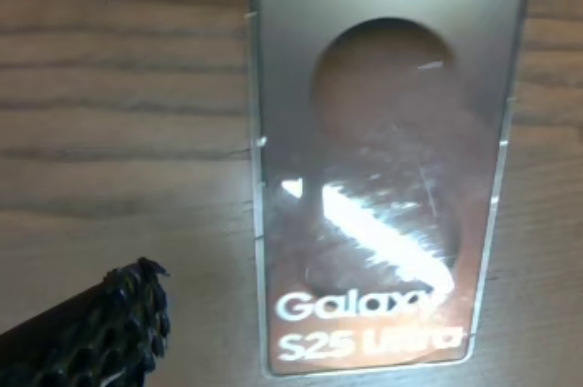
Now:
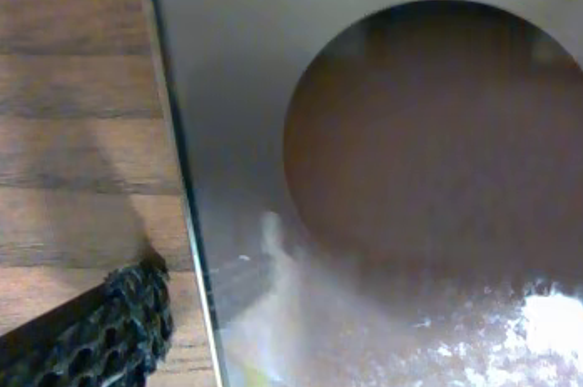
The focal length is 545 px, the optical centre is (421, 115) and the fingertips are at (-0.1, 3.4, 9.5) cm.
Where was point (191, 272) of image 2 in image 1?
[248, 160]
